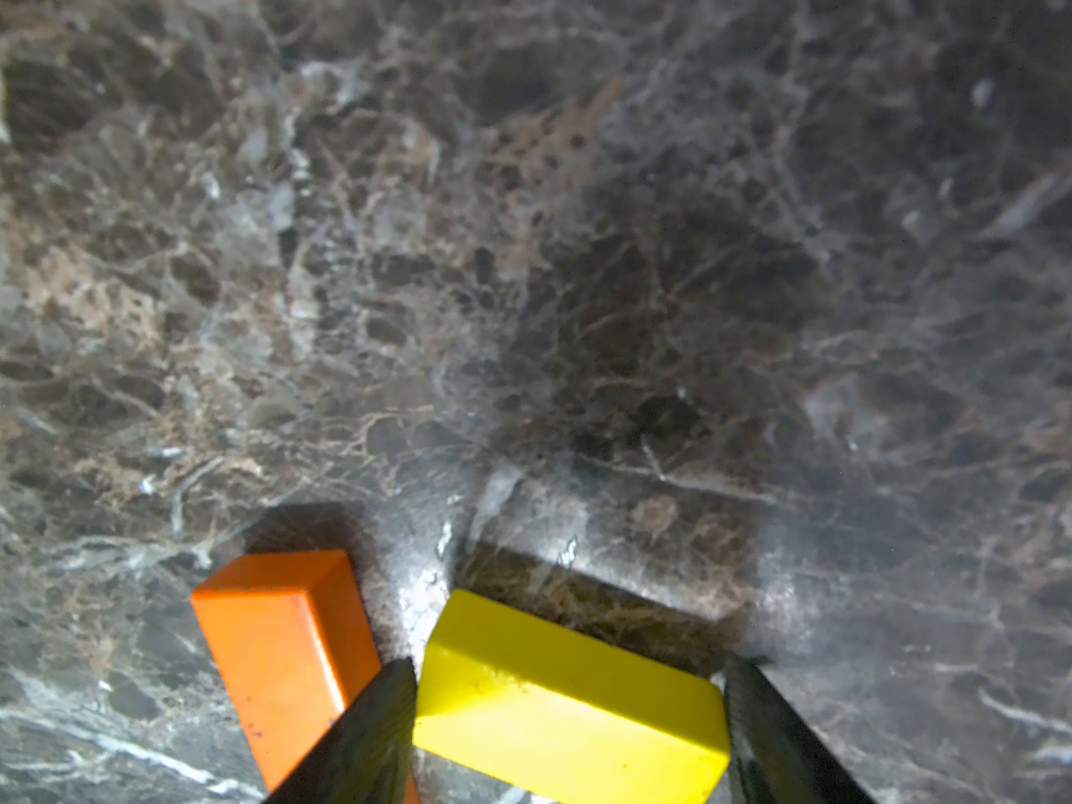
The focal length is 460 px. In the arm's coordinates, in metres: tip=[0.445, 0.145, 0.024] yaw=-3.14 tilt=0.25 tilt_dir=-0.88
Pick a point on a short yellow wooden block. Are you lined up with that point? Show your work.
Short yellow wooden block: at (573, 715)
Spot straight below the gripper: (564, 682)
Error right in the image ≈ 0.003 m
Error up in the image ≈ 0.000 m
Image right, in the arm's axes = (cos(yaw), sin(yaw)) = (cos(-3.14), sin(-3.14)) = (-1.000, -0.002)
Image up, in the arm's axes = (-sin(yaw), cos(yaw)) = (0.002, -1.000)
Move = error right · image right + error up · image up = 0.003 · (-1.000, -0.002) + 0.000 · (0.002, -1.000) = (-0.003, 0.000) m
Target = tip + move = (0.445, 0.145) + (-0.003, 0.000) = (0.442, 0.145) m
Distance to move = √((-0.003)² + 0.000²) = 0.003 m
Lined up (within 0.02 m)? 0.003 < 0.02, so yes
